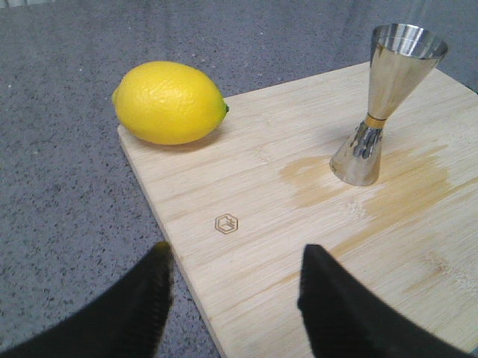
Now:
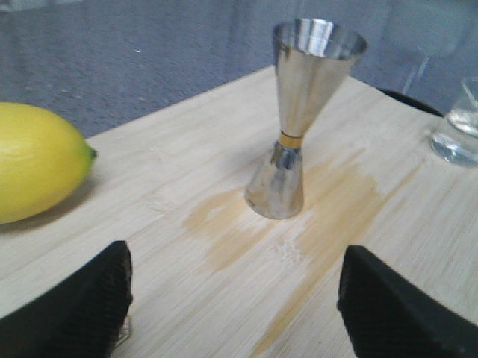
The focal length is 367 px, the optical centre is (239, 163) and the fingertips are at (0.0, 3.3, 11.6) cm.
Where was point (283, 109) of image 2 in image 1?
[372, 95]
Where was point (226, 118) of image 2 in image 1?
[327, 99]
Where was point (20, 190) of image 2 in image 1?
[182, 123]
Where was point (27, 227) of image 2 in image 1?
[178, 151]
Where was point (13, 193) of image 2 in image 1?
[178, 124]
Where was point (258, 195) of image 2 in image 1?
[340, 164]
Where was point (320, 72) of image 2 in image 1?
[404, 68]
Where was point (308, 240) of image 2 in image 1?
[374, 205]
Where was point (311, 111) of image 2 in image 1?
[394, 99]
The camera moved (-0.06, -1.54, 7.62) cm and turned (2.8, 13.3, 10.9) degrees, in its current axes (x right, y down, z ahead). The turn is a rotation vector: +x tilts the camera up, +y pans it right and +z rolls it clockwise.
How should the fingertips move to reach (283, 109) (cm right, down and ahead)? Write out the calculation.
In image 1: (372, 95)
Lens distortion: small, but the parallax is too slight for a reliable depth
Depth ≈ 19.5 cm
Right of the camera = (x - centre x) * depth / focal length = (283 - 239) * 19.5 / 367 = 2.3 cm
Down from the camera = (y - centre y) * depth / focal length = (109 - 163) * 19.5 / 367 = -2.9 cm
Offset = (right, down, depth) - fingertips = (2.3, -2.9, 19.5) - (0.0, 3.3, 11.6) = (2.3, -6.2, 7.9) cm
Between the fingers? no
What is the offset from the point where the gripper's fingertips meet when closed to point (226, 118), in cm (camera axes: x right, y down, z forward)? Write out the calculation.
In image 1: (327, 99)
Lens distortion: small
Corrected for the turn = (327, 99) rotated by (-2.8, -13.3, -10.9) degrees = (229, 112)
Parallax in y = 112 - 118 = -6 px, too small to triangulate
Depth ≈ 32.5 cm
Right of the camera = (x - centre x) * depth / focal length = (226 - 239) * 32.5 / 367 = -1.2 cm
Down from the camera = (y - centre y) * depth / focal length = (118 - 163) * 32.5 / 367 = -4.0 cm
Offset = (right, down, depth) - fingertips = (-1.2, -4.0, 32.5) - (0.0, 3.3, 11.6) = (-1.2, -7.3, 20.9) cm
Between the fingers? no
